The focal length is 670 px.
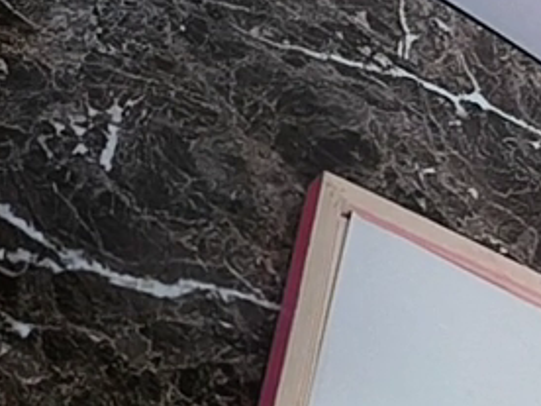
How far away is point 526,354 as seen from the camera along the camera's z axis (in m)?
0.38

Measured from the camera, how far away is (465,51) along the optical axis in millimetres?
490

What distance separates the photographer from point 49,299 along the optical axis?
278 millimetres

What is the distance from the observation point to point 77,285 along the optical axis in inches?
11.29

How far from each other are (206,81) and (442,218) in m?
0.16

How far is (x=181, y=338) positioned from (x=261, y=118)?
0.14m

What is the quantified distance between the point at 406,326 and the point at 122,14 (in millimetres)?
231

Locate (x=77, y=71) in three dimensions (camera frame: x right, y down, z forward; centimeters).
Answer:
(-10.0, -6.8, 33.4)

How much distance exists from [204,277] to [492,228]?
7.98 inches

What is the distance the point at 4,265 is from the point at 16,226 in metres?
0.02

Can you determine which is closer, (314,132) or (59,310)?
(59,310)

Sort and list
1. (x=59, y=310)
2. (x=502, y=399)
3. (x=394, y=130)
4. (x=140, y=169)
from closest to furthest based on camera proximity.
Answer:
(x=59, y=310)
(x=140, y=169)
(x=502, y=399)
(x=394, y=130)

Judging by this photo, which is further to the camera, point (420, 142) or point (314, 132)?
point (420, 142)

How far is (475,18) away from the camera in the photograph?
54.5 centimetres

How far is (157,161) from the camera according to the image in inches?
13.09

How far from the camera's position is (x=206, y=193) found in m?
0.34

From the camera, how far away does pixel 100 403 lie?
0.880ft

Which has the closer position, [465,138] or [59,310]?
[59,310]

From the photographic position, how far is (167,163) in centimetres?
33.4

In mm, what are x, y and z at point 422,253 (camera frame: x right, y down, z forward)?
(84, 28, 365)

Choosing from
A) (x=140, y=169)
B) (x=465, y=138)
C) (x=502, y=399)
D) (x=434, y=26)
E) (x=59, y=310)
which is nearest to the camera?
(x=59, y=310)

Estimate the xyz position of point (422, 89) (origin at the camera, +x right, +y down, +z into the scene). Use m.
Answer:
(0.104, -0.077, 0.447)

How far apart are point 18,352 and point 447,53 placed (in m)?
0.36
